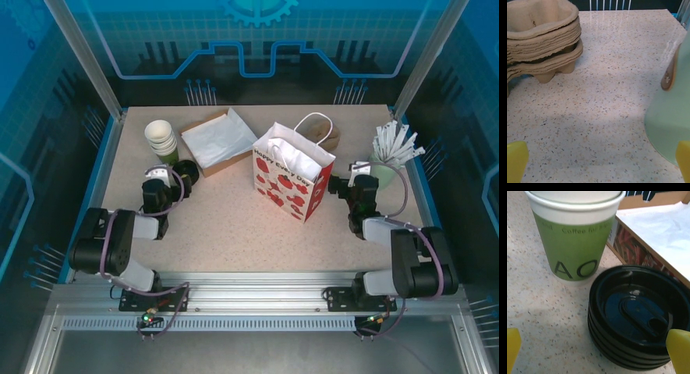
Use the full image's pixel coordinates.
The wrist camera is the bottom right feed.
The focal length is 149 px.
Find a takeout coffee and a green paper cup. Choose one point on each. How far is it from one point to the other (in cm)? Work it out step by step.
Takeout coffee: at (644, 313), depth ≈ 13.3 cm
Green paper cup: at (574, 248), depth ≈ 13.6 cm
Gap across the image ≈ 8.7 cm
Depth gap = 13.6 − 13.3 = 0.3 cm
Total distance = √(gap across the image² + depth gap²) = √(8.7² + 0.3²) = 8.7 cm
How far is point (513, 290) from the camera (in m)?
0.18
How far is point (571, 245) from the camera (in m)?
0.13
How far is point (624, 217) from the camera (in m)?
0.25
